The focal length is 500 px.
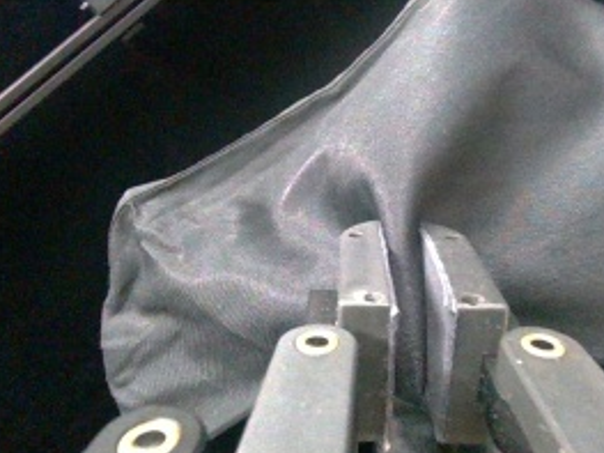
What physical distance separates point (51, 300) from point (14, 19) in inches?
18.17

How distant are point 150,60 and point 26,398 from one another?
656 millimetres

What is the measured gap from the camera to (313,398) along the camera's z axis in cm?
6.0

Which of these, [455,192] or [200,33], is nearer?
[455,192]

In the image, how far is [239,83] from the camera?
918mm

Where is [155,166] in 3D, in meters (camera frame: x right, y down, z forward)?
(-0.257, -0.106, 0.911)

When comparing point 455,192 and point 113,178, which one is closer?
point 455,192

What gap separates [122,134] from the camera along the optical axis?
2.848ft

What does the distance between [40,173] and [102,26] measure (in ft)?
0.83

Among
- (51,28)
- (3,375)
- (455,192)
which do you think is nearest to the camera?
(455,192)

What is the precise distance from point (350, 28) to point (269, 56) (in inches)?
6.87

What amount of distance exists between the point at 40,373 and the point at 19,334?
0.09 meters

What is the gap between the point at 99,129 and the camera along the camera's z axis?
0.85 metres

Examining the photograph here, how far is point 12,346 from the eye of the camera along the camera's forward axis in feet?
3.03

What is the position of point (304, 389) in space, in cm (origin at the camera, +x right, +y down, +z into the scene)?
(0.0, 2.0, 6.2)

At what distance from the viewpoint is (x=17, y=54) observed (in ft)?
2.57

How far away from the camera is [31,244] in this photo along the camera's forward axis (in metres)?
0.87

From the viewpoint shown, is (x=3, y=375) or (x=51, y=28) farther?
(x=3, y=375)

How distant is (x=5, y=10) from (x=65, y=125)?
176 millimetres

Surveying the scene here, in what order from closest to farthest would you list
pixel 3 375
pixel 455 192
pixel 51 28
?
pixel 455 192 → pixel 51 28 → pixel 3 375

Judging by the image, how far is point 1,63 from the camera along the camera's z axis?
2.551ft

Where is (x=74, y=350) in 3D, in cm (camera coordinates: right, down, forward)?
(-42.3, 23.3, 97.4)

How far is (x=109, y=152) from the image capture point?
869 millimetres
